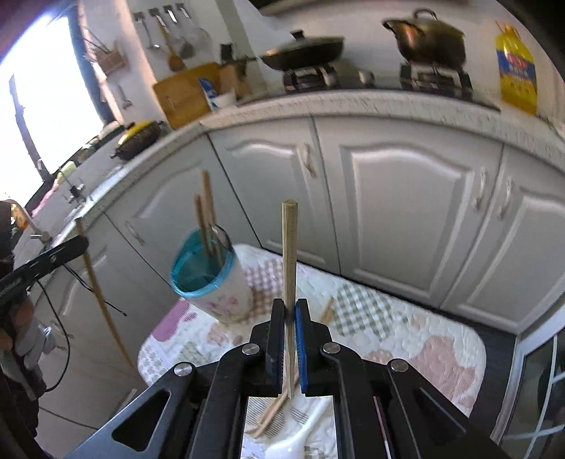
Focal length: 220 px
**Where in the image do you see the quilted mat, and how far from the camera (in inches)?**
[406, 339], 11 inches

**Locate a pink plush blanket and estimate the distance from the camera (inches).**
This photo doesn't show any pink plush blanket.

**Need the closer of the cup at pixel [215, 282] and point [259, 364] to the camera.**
Should be point [259, 364].

